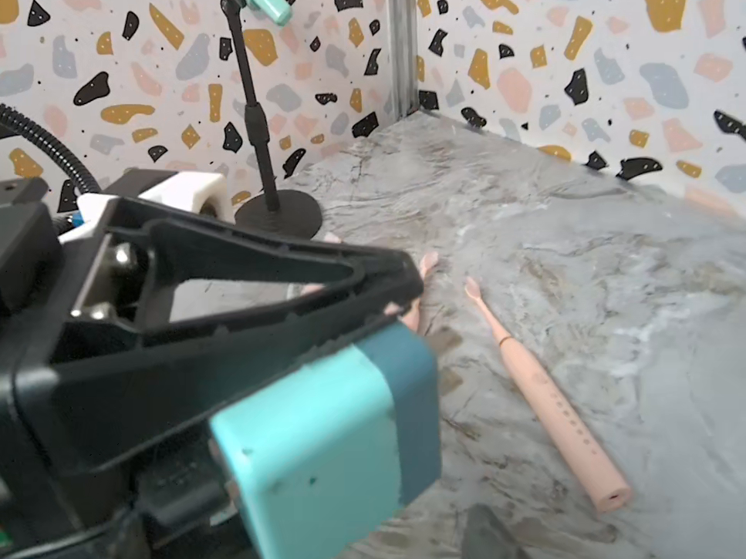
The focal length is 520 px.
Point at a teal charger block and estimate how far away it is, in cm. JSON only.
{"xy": [332, 449], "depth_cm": 9.2}
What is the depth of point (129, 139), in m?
0.674
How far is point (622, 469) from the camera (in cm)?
35.7
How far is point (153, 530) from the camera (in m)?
0.106
